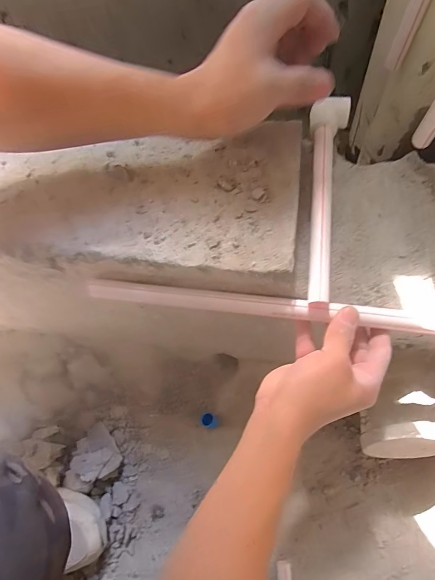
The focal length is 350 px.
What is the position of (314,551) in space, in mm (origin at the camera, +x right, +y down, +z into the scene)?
(147, 396, 461)

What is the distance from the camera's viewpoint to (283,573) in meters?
0.45

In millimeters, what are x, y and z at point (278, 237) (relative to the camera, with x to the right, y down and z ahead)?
(60, -47, 333)

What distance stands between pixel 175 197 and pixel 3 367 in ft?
1.63

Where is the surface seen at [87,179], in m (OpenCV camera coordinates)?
(-0.131, -0.110, 0.389)

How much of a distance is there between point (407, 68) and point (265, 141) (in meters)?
0.19

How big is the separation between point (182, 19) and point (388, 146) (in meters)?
0.52

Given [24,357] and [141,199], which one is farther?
[24,357]

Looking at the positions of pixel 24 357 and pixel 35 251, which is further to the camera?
pixel 24 357

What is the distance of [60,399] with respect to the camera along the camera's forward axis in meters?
0.59

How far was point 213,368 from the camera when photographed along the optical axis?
0.60m

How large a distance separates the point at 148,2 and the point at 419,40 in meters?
0.56

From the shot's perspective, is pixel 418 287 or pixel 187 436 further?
pixel 187 436

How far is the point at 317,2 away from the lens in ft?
1.01

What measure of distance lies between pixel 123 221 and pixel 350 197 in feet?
0.79

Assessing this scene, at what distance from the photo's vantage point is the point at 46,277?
39.9 cm

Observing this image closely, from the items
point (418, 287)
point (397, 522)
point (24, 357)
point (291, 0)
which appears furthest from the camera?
point (24, 357)

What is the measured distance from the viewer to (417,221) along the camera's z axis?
367 mm

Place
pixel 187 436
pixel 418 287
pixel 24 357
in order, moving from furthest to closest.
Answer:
pixel 24 357
pixel 187 436
pixel 418 287

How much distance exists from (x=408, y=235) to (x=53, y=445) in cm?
58.9

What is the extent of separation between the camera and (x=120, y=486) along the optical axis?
53.1 cm

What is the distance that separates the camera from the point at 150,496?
1.747ft

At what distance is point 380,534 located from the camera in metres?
0.45
